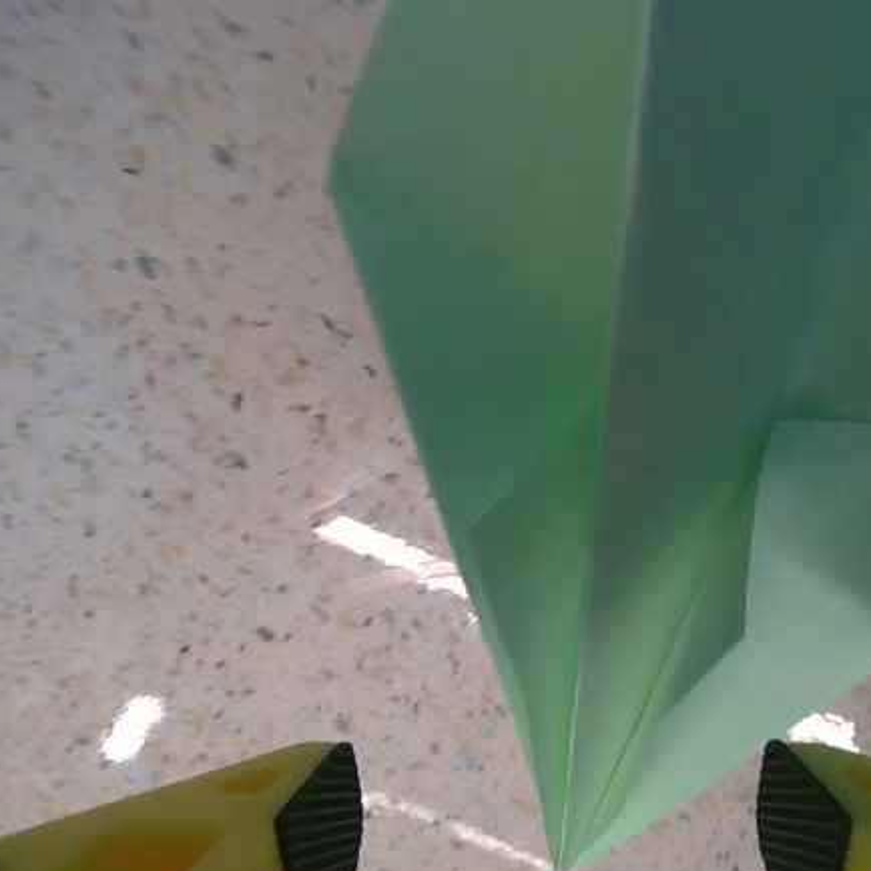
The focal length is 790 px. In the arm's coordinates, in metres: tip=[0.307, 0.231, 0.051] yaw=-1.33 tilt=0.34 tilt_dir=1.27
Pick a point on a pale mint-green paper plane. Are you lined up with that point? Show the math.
Pale mint-green paper plane: at (779, 306)
Where the gripper would land: (635, 622)
Gap right in the image ≈ 0.020 m
Gap up in the image ≈ 0.053 m
Image right, in the arm's axes = (cos(yaw), sin(yaw)) = (cos(-1.33), sin(-1.33)) = (0.238, -0.971)
Image up, in the arm's axes = (-sin(yaw), cos(yaw)) = (0.971, 0.238)
Move = gap right × image right + gap up × image up = 0.020 × (0.238, -0.971) + 0.053 × (0.971, 0.238) = (0.056, -0.007) m
Goal = tip + move = (0.307, 0.231) + (0.056, -0.007) = (0.363, 0.224) m
Length of the move = √(0.056² + (-0.007)²) = 0.056 m
Lined up (within 0.02 m)? 0.056 ≥ 0.02, so no
